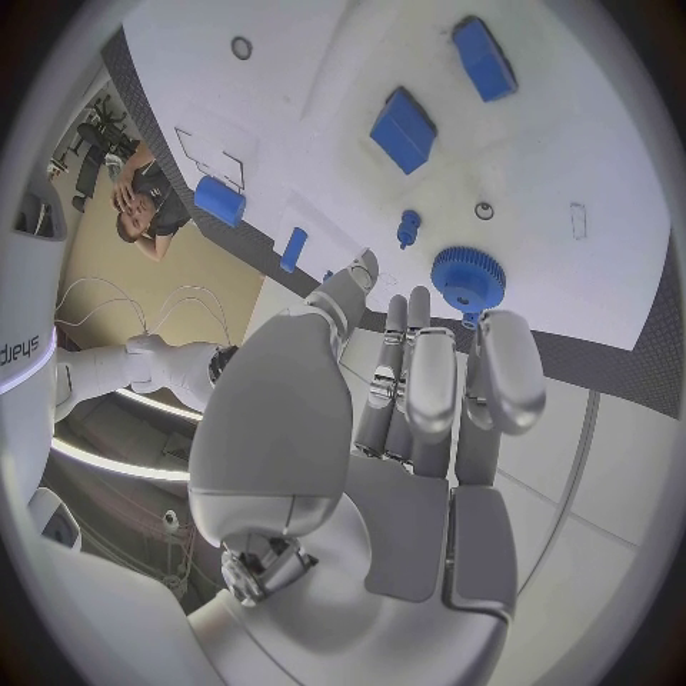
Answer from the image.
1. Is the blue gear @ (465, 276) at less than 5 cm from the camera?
Nope.
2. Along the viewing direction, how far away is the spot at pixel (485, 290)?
Around 12.0 cm.
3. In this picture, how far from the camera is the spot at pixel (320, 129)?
Around 8.2 cm.
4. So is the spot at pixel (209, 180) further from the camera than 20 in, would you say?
Nope.
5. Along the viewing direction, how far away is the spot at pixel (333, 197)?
Around 13.6 cm.
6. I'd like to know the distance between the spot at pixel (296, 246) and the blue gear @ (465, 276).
Around 15.4 cm.
